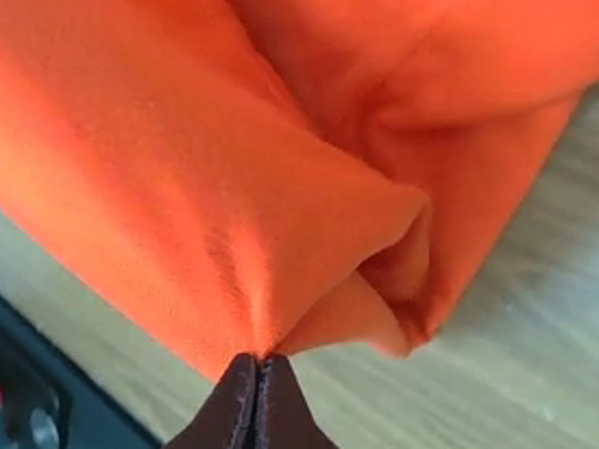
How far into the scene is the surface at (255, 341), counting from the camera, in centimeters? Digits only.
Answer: 14.1
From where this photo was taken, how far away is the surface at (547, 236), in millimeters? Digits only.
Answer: 270
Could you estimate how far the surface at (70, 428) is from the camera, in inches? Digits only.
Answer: 20.1
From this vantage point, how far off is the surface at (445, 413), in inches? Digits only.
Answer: 12.4
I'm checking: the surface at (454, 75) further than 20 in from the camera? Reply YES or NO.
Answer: NO.
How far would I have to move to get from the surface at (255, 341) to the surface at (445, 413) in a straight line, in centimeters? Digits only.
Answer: 19.1
